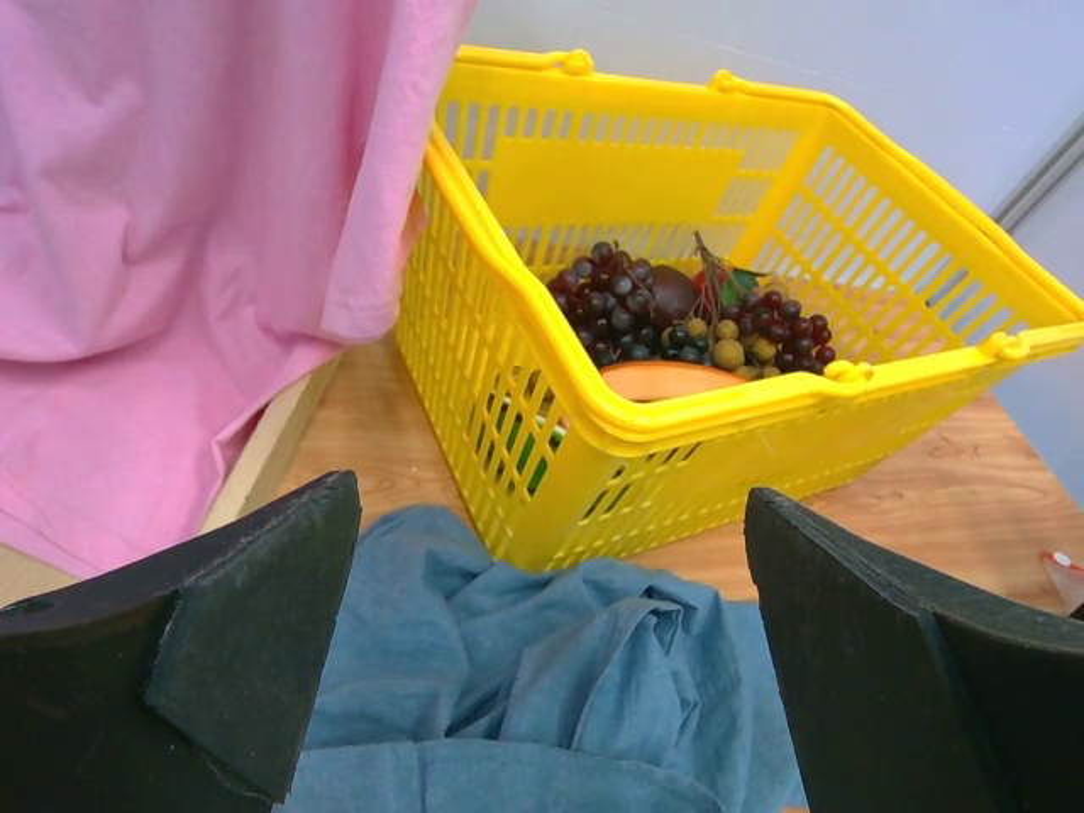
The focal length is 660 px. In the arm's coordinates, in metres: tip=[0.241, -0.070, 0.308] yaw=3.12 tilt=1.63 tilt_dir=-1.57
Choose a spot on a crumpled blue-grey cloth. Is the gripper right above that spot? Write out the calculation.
Crumpled blue-grey cloth: pixel (559, 678)
Going straight down, the gripper lands at: (406, 772)
Offset right in the image ≈ 0.066 m
Offset up in the image ≈ 0.043 m
Image right, in the arm's axes = (cos(yaw), sin(yaw)) = (cos(3.12), sin(3.12)) = (-1.000, 0.022)
Image up, in the arm's axes = (-sin(yaw), cos(yaw)) = (-0.022, -1.000)
Move = offset right · image right + offset up · image up = 0.066 · (-1.000, 0.022) + 0.043 · (-0.022, -1.000) = (-0.067, -0.042) m
New position = tip + move = (0.241, -0.070) + (-0.067, -0.042) = (0.174, -0.112) m
Distance to move = √((-0.067)² + (-0.042)²) = 0.079 m
Lined up (within 0.02 m)? 0.079 ≥ 0.02, so no
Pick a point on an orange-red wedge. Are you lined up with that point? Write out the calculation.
Orange-red wedge: pixel (686, 380)
Going straight down, the gripper lands at: (406, 772)
Offset right in the image ≈ 0.174 m
Offset up in the image ≈ 0.308 m
Image right, in the arm's axes = (cos(yaw), sin(yaw)) = (cos(3.12), sin(3.12)) = (-1.000, 0.022)
Image up, in the arm's axes = (-sin(yaw), cos(yaw)) = (-0.022, -1.000)
Move = offset right · image right + offset up · image up = 0.174 · (-1.000, 0.022) + 0.308 · (-0.022, -1.000) = (-0.181, -0.304) m
New position = tip + move = (0.241, -0.070) + (-0.181, -0.304) = (0.060, -0.374) m
Distance to move = √((-0.181)² + (-0.304)²) = 0.354 m
Lined up (within 0.02 m)? 0.354 ≥ 0.02, so no
